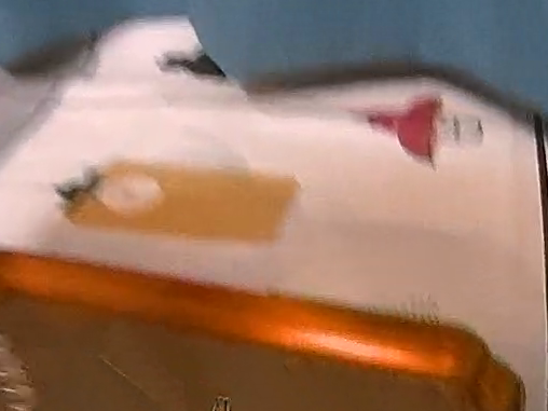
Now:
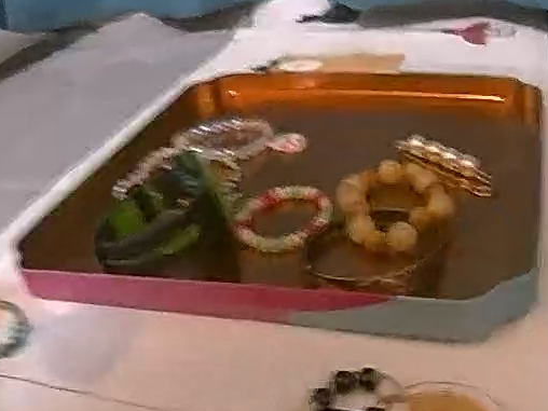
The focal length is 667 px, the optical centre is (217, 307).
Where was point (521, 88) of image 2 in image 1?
[478, 346]
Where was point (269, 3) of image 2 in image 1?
[121, 31]
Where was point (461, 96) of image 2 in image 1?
[374, 344]
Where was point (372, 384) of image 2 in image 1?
out of view
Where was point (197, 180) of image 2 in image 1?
out of view
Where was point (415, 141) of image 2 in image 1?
out of view
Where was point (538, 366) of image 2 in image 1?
out of view
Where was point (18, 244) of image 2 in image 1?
out of view
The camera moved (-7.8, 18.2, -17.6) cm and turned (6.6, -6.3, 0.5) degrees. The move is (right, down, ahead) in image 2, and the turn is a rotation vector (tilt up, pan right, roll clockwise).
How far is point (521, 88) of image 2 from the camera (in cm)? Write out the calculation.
Match in image 1: (478, 346)
Lens distortion: too large to triangulate
Depth ~ 38.2 cm
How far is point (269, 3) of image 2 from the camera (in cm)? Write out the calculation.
Match in image 1: (121, 31)
Lens distortion: too large to triangulate
Depth ~ 68.1 cm
